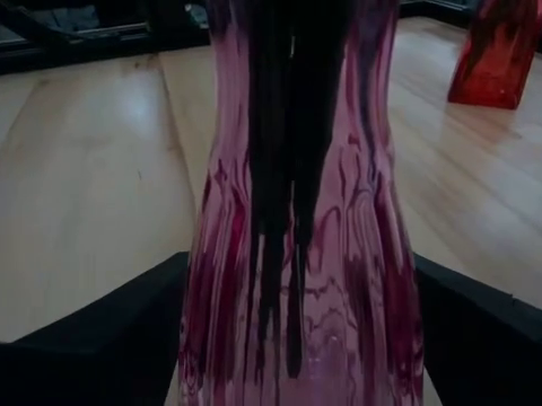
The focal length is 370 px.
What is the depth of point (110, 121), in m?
0.308
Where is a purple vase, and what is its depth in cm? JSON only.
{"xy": [303, 328], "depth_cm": 7.6}
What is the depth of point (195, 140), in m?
0.273
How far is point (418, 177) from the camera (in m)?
0.222
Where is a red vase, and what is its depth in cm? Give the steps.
Location: (506, 27)
Opposite edges: (467, 41), (531, 61)
Size in the image = sqrt((531 - 467)**2 + (61 - 41)**2) = 67 px
Physical size ~ 4.9 cm
Distance from the camera = focal length * physical size / size in the image = 370 * 4.9 / 67 = 27.1 cm
